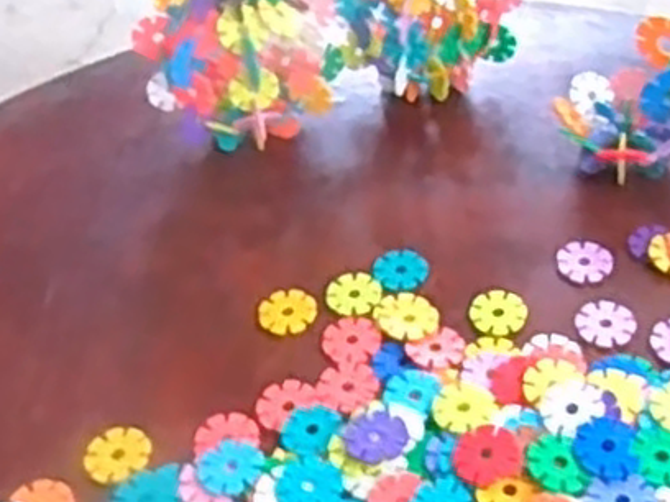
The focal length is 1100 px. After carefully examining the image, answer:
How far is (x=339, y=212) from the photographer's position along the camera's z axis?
0.688 m

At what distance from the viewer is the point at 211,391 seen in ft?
1.944

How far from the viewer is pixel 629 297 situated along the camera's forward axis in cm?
60.8

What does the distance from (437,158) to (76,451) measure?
0.291 m

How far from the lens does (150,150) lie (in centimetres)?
75.3

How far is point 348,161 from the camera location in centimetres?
72.5

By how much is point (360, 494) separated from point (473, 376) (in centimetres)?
8.9

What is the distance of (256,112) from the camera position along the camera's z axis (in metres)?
0.684

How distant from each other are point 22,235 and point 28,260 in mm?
23

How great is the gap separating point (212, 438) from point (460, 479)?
0.128 m

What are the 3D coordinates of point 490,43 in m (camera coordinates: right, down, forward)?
(0.103, -0.138, 0.721)

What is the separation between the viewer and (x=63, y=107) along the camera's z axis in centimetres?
78.8

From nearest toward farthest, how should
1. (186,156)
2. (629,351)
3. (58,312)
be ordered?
(629,351), (58,312), (186,156)

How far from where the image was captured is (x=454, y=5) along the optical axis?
2.245 feet

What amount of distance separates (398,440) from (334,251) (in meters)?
0.154

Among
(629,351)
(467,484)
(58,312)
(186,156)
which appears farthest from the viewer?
(186,156)

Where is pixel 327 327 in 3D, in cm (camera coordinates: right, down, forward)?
(-0.4, 4.2, 61.6)

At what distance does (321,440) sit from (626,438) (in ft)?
0.491

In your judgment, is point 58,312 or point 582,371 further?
point 58,312

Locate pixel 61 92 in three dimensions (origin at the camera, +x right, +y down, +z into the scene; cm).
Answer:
(-19.4, -11.3, 80.0)

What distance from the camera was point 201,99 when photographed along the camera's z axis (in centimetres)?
68.1

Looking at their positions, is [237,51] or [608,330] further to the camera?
[237,51]

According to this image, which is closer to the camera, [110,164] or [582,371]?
[582,371]
